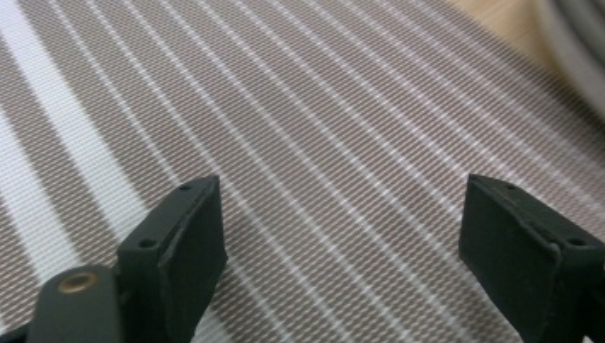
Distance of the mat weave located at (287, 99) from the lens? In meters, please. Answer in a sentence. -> Measured from the camera, the mat weave located at (287, 99) is 0.138 m away.
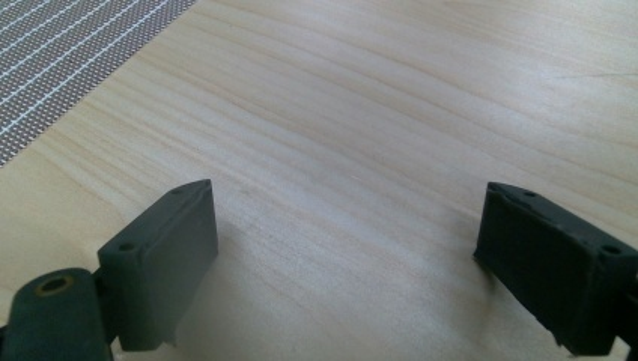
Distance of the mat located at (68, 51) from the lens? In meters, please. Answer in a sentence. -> Measured from the camera, the mat located at (68, 51) is 0.143 m away.
